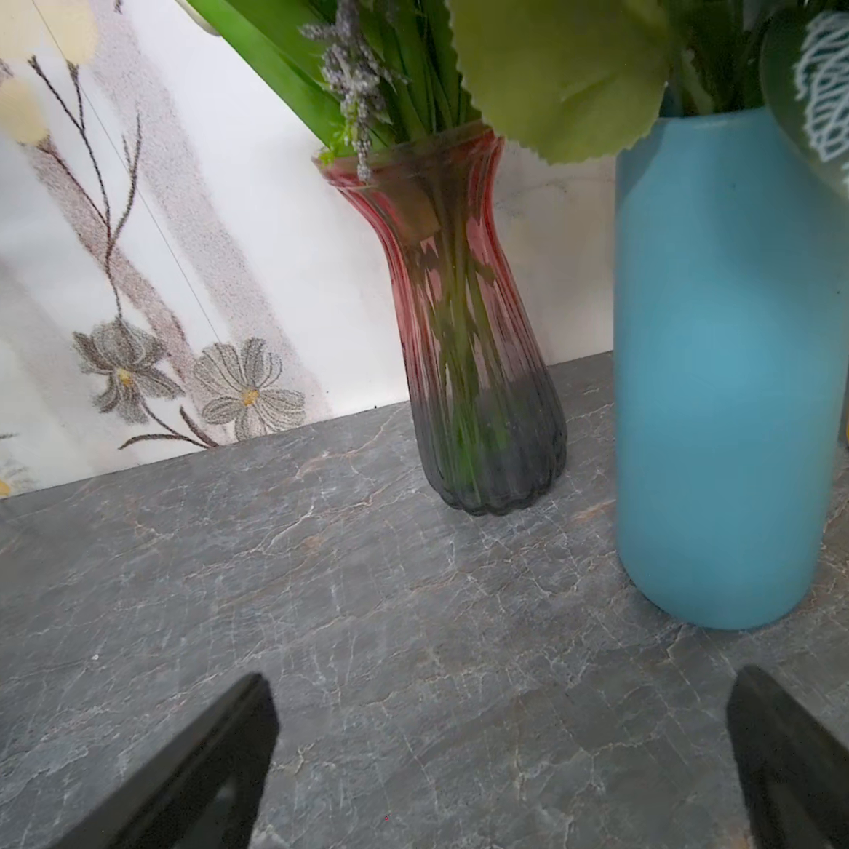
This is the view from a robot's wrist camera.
gripper approach distance the big green leaf near <567, 65>: 0.078 meters.
gripper approach distance the blue vase near <737, 256>: 0.090 meters.
sideways alignment to the big green leaf near <567, 65>: Right by 0.016 meters.
wrist frame vert delta from the gripper's centerline to the blue vase near <737, 256>: Up by 0.064 meters.
Cam-frame TCP up/down to face the big green leaf near <567, 65>: Up.
the blue vase near <737, 256> left/right from fingers: Right by 0.071 meters.
